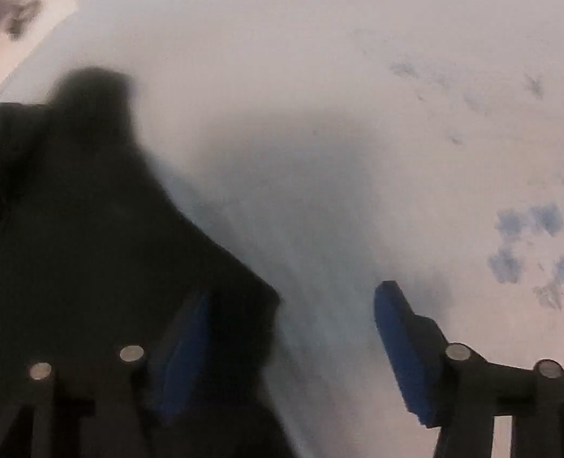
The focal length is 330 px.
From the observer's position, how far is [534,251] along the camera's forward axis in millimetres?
127

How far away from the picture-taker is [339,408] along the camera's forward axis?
0.129m

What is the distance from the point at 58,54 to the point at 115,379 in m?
0.303

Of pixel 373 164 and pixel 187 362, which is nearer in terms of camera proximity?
pixel 187 362

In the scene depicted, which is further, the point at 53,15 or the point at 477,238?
the point at 53,15

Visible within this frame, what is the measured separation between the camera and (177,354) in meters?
0.085

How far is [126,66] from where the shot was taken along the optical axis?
0.198 metres

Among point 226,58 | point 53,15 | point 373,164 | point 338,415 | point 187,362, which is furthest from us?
point 53,15

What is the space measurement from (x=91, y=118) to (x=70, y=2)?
0.215 m

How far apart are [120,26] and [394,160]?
24.1cm

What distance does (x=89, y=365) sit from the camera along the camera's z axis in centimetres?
7.1

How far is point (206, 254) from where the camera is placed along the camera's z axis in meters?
0.154

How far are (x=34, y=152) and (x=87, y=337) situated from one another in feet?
0.468

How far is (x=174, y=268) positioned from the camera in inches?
6.06

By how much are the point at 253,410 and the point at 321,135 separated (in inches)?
5.30

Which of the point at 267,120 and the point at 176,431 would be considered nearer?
the point at 176,431

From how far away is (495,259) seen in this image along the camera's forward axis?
130 mm

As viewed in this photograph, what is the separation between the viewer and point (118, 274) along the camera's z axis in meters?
0.157

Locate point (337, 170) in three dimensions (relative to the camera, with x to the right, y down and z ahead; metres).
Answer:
(0.026, -0.028, 0.154)

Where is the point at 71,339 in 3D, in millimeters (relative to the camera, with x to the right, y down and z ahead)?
(-116, 63, 149)

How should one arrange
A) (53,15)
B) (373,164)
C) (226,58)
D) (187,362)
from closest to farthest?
1. (187,362)
2. (373,164)
3. (226,58)
4. (53,15)

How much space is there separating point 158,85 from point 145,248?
105 millimetres

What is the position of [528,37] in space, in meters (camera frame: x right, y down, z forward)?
(0.169, -0.127, 0.152)
